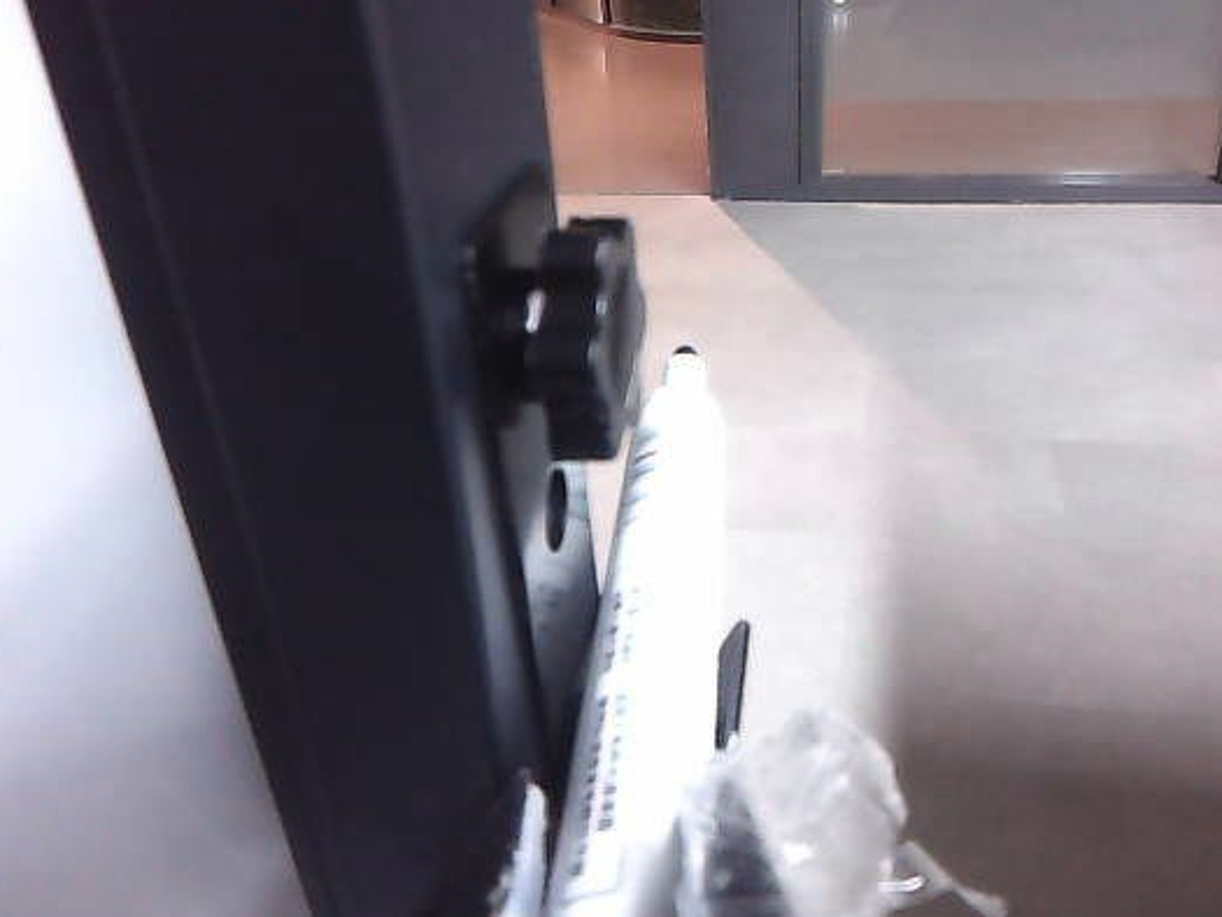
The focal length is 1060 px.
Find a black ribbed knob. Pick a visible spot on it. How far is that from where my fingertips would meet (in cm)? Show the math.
Where the fingertips would meet: at (624, 797), depth: about 9.6 cm
Black ribbed knob: at (583, 343), depth: about 9.4 cm
Forward = object depth - fingertip depth = 9.4 - 9.6 = -0.2 cm
Right of the fingertips: about -0.4 cm
Down from the fingertips: about -4.1 cm
Straight-line distance = sqrt(forward^2 + right^2 + down^2) = sqrt((-0.2)^2 + (-0.4)^2 + (-4.1)^2) = 4.1 cm
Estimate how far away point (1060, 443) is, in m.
1.737
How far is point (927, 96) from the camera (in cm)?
269.0
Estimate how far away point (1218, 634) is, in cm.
133.1
